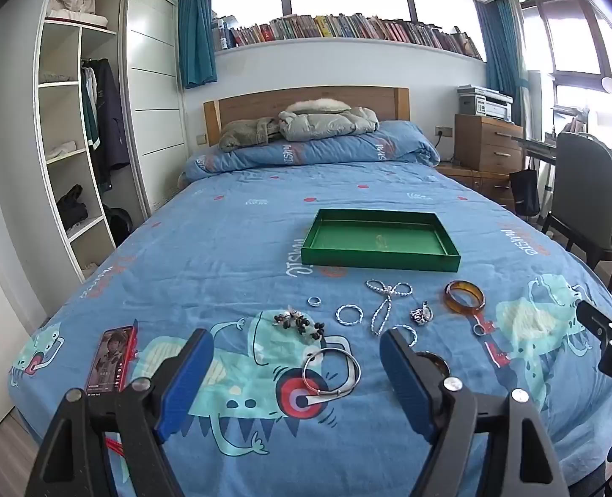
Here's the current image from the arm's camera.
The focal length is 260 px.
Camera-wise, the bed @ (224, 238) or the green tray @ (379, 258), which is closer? green tray
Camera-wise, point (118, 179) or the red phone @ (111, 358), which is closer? red phone @ (111, 358)
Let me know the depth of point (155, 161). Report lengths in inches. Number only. 57
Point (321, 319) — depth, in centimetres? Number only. 37
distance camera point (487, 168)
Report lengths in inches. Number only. 62
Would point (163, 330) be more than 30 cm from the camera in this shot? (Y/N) Y
